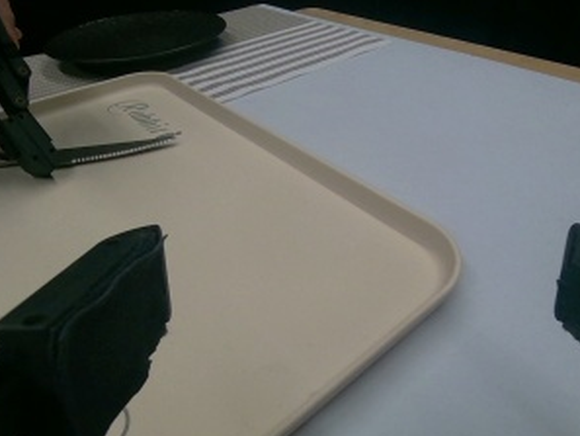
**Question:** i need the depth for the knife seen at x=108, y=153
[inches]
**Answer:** I'd say 12.7 inches.

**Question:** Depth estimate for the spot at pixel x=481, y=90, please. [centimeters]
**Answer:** Maybe 37.8 centimeters.

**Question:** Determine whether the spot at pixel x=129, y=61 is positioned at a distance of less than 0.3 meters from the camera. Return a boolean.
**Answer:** false

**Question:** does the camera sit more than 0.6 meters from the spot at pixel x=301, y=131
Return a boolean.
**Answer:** false

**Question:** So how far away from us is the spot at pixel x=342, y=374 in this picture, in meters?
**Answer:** Close to 0.161 meters.

